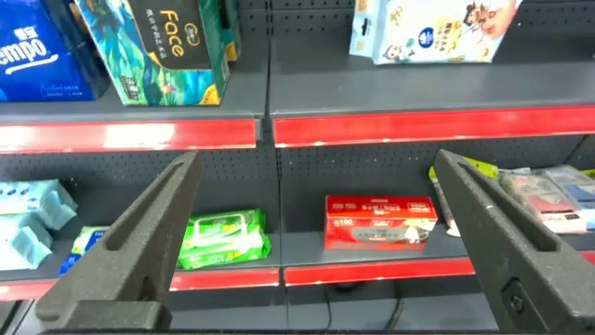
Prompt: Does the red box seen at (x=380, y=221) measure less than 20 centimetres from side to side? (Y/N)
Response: Y

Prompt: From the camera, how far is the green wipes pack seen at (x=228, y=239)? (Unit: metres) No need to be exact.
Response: 0.68 metres

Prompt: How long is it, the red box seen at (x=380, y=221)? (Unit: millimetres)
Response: 238 millimetres

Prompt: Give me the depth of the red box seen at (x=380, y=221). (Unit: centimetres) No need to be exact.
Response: 66 centimetres

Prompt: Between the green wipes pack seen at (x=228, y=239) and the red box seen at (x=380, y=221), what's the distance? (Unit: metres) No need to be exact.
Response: 0.34 metres

